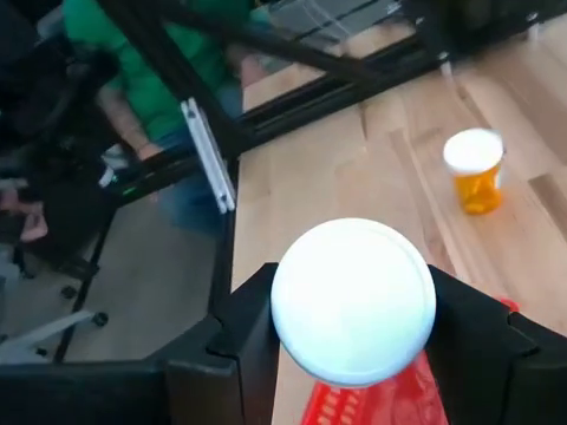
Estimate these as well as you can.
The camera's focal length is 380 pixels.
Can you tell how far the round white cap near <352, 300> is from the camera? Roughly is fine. 8 cm
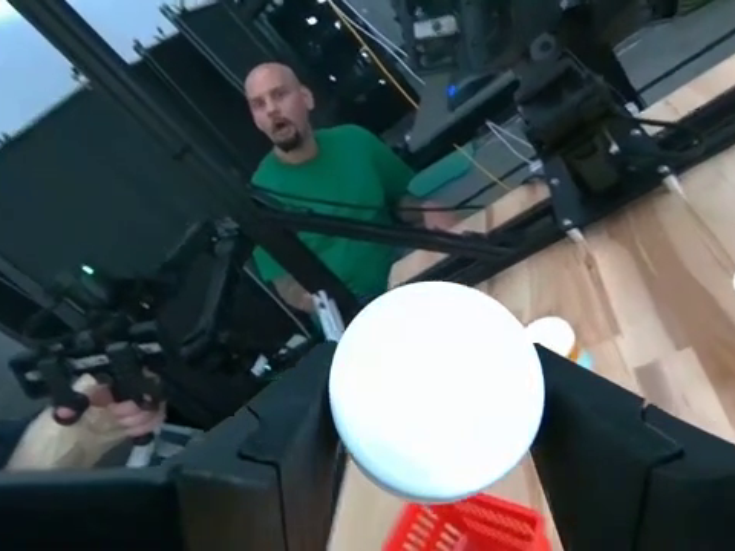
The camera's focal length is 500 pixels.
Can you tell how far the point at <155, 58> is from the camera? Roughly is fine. 257 cm
